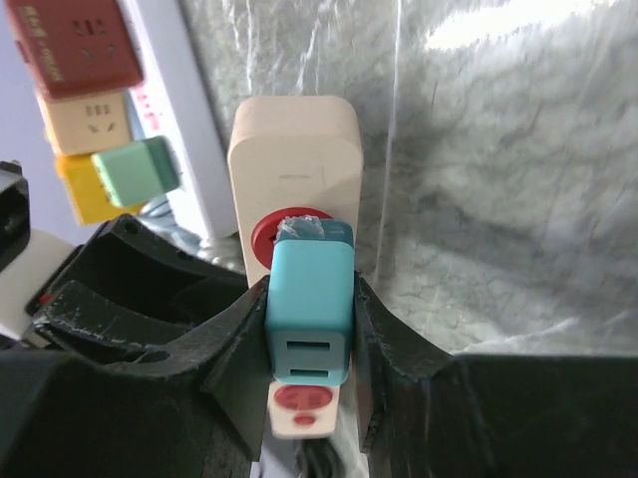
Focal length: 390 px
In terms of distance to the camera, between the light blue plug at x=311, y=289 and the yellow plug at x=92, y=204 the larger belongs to the yellow plug.
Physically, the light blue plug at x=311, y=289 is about six centimetres in length.
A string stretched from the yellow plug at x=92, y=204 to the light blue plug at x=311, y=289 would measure thirty centimetres.
